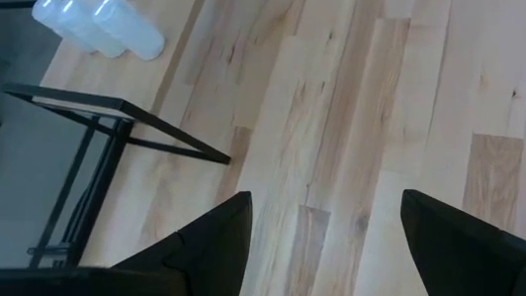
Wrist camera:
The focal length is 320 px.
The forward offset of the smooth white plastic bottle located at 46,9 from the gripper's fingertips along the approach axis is 9.9 inches.
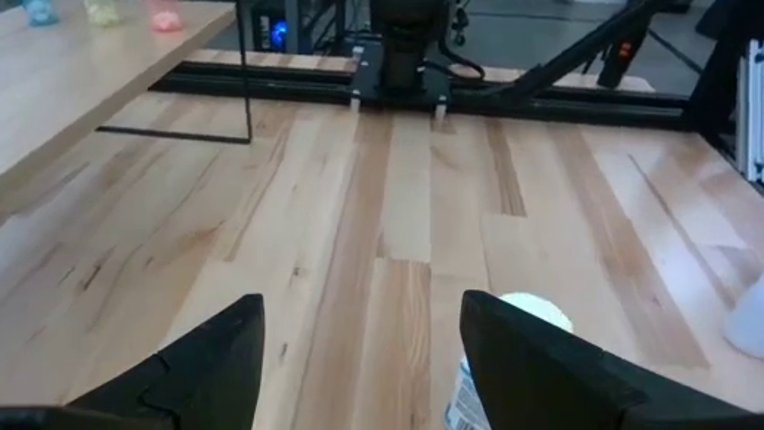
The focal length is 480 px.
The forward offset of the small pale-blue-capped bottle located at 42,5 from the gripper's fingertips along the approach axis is 12.8 inches.
